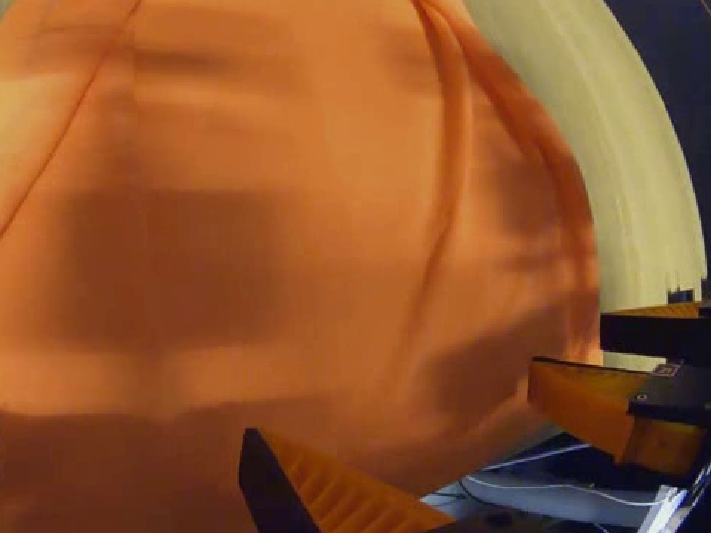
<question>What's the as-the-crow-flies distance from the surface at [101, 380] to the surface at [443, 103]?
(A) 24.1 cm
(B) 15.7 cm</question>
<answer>(A) 24.1 cm</answer>
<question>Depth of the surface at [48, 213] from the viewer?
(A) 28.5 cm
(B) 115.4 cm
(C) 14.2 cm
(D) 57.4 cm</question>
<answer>(C) 14.2 cm</answer>
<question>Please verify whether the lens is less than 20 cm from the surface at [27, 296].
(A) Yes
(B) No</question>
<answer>(A) Yes</answer>
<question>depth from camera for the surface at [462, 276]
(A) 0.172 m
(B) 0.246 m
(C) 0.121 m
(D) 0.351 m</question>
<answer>(B) 0.246 m</answer>
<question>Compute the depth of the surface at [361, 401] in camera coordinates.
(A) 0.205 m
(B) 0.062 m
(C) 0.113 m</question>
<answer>(A) 0.205 m</answer>
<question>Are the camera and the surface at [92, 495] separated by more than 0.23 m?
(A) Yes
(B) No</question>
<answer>(B) No</answer>
